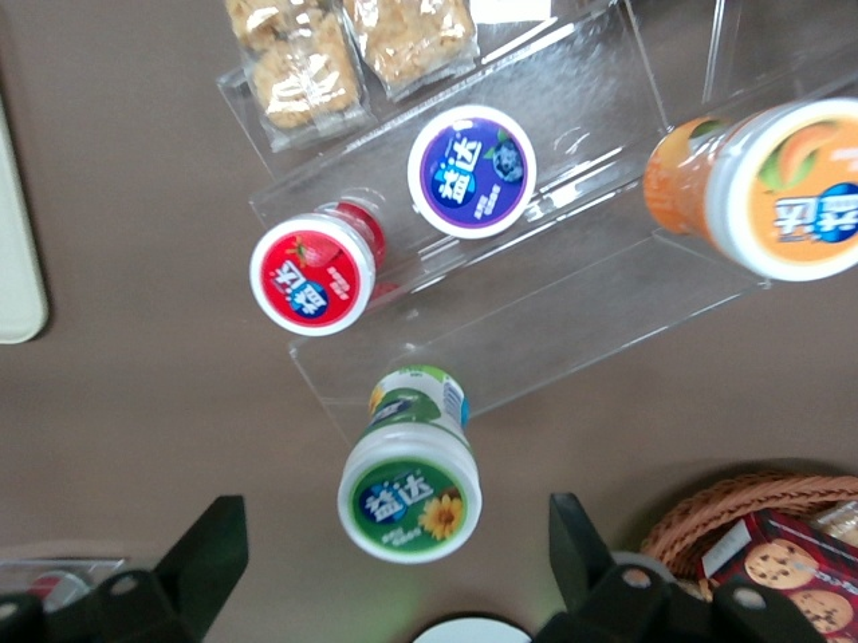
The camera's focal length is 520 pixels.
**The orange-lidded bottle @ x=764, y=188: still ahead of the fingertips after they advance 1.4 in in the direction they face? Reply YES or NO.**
NO

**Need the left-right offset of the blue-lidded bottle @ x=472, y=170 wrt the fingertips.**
Best guess: 2.5 cm right.

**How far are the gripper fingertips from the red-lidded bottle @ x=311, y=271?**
It measures 11.7 cm.

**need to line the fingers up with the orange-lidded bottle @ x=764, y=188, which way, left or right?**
right

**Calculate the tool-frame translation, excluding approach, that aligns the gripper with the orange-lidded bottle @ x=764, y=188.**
You'd move 11.1 cm right and 9.3 cm up.

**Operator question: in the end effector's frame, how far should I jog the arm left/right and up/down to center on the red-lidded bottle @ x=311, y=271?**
The gripper should go 4.6 cm left and 6.6 cm up.

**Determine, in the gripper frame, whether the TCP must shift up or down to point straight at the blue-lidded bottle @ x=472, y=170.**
The gripper should go up.

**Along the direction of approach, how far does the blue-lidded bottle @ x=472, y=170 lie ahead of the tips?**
7.6 cm or so.

